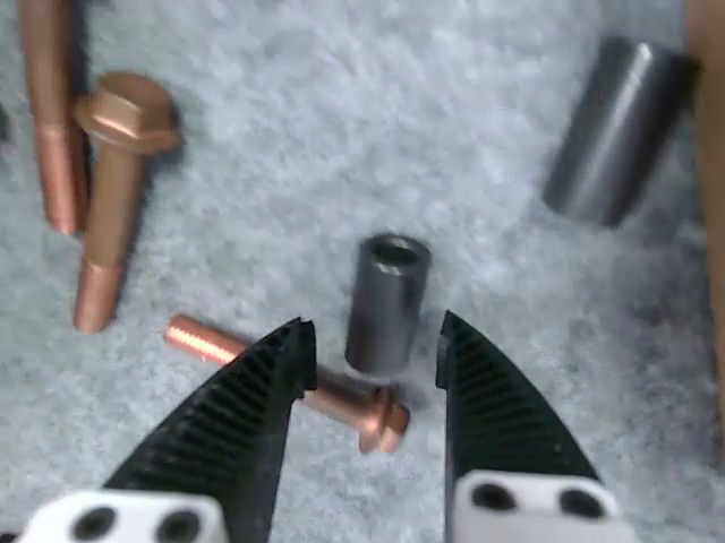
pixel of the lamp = not in the image
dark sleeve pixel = (386, 303)
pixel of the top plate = not in this picture
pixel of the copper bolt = (335, 401)
